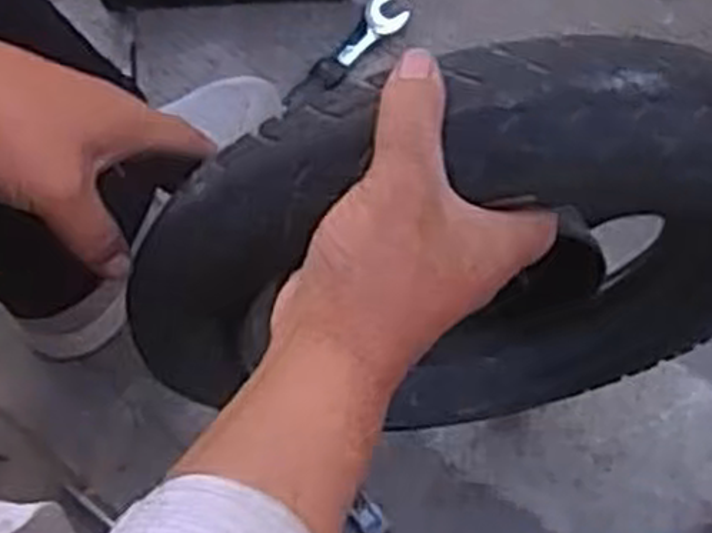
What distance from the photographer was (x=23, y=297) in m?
0.728

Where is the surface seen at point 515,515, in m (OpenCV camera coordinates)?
(0.107, 0.166, 0.714)

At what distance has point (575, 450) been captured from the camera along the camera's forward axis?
72.3cm

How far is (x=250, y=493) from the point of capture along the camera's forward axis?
0.325m

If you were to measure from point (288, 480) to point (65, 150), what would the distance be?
0.181 metres

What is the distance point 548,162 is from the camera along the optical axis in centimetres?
40.4

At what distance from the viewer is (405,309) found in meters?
0.370

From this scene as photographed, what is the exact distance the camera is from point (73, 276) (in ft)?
2.374

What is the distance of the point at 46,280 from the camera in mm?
723

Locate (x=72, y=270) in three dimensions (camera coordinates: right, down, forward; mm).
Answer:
(-185, 2, 721)

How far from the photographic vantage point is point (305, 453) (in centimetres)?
33.6

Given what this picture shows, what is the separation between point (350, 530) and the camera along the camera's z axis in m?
0.715

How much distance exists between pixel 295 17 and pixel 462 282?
55.1 cm

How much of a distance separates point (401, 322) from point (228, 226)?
0.354ft

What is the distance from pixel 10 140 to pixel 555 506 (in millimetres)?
445

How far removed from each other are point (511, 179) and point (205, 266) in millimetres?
142

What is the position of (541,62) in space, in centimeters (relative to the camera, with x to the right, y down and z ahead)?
(7.2, -7.9, 40.6)

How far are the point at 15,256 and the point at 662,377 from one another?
440mm
